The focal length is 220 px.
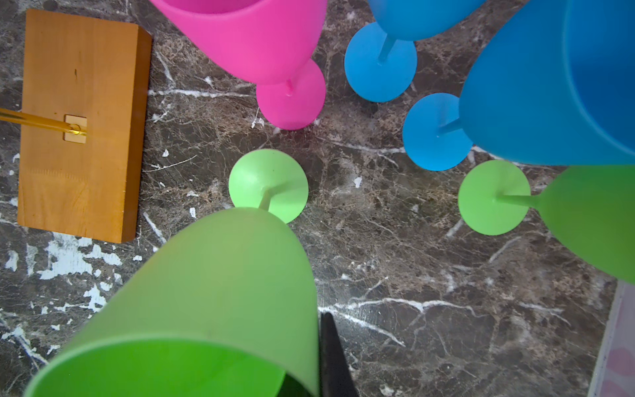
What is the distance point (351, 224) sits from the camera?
0.247 meters

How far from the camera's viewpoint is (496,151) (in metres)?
0.129

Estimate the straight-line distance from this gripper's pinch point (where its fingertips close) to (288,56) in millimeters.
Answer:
120

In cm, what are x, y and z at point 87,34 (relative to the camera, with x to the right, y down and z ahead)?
(-23.1, -15.7, 22.5)

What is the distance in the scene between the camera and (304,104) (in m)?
0.235

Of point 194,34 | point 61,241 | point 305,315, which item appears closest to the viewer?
point 305,315

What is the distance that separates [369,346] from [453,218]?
16.5cm

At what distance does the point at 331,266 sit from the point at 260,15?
22.1 cm

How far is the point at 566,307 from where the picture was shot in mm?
243

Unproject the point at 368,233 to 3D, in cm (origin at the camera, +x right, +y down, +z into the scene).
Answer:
(5.9, 3.5, 24.7)

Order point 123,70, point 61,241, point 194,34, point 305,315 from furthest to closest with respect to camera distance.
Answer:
point 61,241, point 123,70, point 194,34, point 305,315

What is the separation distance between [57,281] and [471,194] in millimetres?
490

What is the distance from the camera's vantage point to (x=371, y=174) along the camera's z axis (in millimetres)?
242

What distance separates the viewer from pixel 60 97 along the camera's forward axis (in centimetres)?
23.0

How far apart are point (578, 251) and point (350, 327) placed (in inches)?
7.94

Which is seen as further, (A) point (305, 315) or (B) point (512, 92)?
(B) point (512, 92)

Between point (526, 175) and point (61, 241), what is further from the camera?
point (61, 241)

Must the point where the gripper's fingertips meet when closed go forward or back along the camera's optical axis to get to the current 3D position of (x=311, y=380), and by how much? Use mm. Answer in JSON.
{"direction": "back", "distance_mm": 38}

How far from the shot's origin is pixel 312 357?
6.2 centimetres

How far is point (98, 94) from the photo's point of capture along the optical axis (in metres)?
0.229

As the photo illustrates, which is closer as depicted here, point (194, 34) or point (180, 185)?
point (194, 34)

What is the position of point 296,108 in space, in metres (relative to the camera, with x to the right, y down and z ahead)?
(-0.020, -0.090, 0.236)

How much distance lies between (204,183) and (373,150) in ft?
0.627

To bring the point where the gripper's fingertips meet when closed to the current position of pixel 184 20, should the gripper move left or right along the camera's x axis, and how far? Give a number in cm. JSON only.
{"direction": "left", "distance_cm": 4.7}

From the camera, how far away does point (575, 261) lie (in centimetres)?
24.0

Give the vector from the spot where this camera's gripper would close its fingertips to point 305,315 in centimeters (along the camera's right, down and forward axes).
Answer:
(-0.2, -1.7, -2.6)

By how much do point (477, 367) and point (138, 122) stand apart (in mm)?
455
